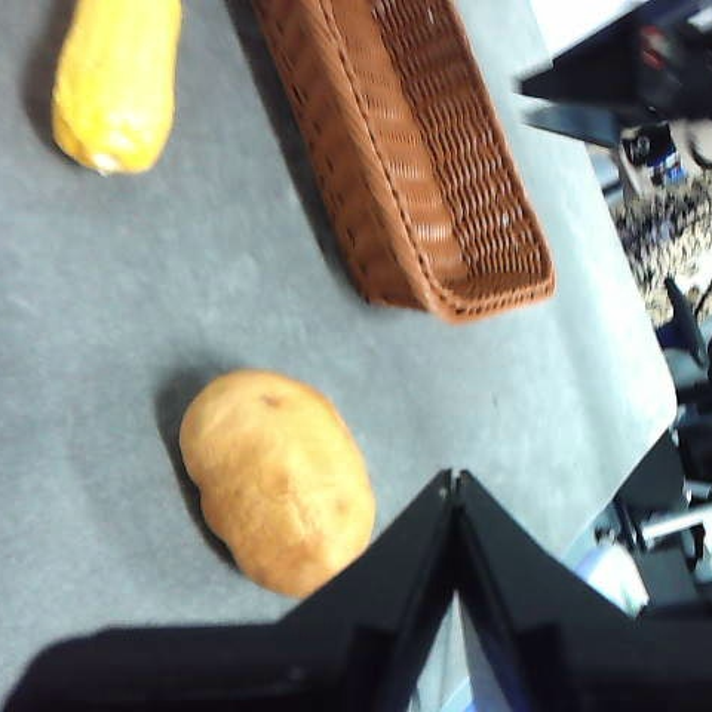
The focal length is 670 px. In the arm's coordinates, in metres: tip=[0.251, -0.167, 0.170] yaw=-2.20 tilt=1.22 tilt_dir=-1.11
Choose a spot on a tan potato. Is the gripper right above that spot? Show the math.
Tan potato: at (272, 459)
Spot straight below the gripper: (61, 627)
Gap right in the picture ≈ 0.034 m
Gap up in the picture ≈ 0.057 m
Picture right, in the arm's axes = (cos(yaw), sin(yaw)) = (cos(-2.20), sin(-2.20)) = (-0.589, -0.808)
Picture up, in the arm's axes = (-sin(yaw), cos(yaw)) = (0.808, -0.589)
Move = gap right · picture right + gap up · picture up = 0.034 · (-0.589, -0.808) + 0.057 · (0.808, -0.589) = (0.026, -0.061) m
New position = tip + move = (0.251, -0.167) + (0.026, -0.061) = (0.277, -0.228) m
Distance to move = √(0.026² + (-0.061)²) = 0.066 m
Lined up (within 0.02 m)? 0.066 ≥ 0.02, so no
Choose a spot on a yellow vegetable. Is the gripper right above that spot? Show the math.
Yellow vegetable: at (113, 89)
Spot straight below the gripper: (61, 627)
Gap right in the picture ≈ -0.060 m, after correcting for the viewing angle (in raw pixels, the point is right of the landing spot)
Gap up in the picture ≈ 0.171 m
Picture right, in the arm's axes = (cos(yaw), sin(yaw)) = (cos(-2.20), sin(-2.20)) = (-0.589, -0.808)
Picture up, in the arm's axes = (-sin(yaw), cos(yaw)) = (0.808, -0.589)
Move = gap right · picture right + gap up · picture up = -0.060 · (-0.589, -0.808) + 0.171 · (0.808, -0.589) = (0.174, -0.052) m
New position = tip + move = (0.251, -0.167) + (0.174, -0.052) = (0.425, -0.219) m
Distance to move = √(0.174² + (-0.052)²) = 0.182 m
Lined up (within 0.02 m)? 0.182 ≥ 0.02, so no
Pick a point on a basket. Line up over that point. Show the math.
Basket: at (436, 229)
Spot straight below the gripper: (61, 627)
Gap right in the picture ≈ 0.164 m
Gap up in the picture ≈ 0.306 m
Picture right, in the arm's axes = (cos(yaw), sin(yaw)) = (cos(-2.20), sin(-2.20)) = (-0.589, -0.808)
Picture up, in the arm's axes = (-sin(yaw), cos(yaw)) = (0.808, -0.589)
Move = gap right · picture right + gap up · picture up = 0.164 · (-0.589, -0.808) + 0.306 · (0.808, -0.589) = (0.151, -0.313) m
New position = tip + move = (0.251, -0.167) + (0.151, -0.313) = (0.402, -0.480) m
Distance to move = √(0.151² + (-0.313)²) = 0.348 m
Lined up before the move (within 0.02 m)? 0.348 ≥ 0.02, so no
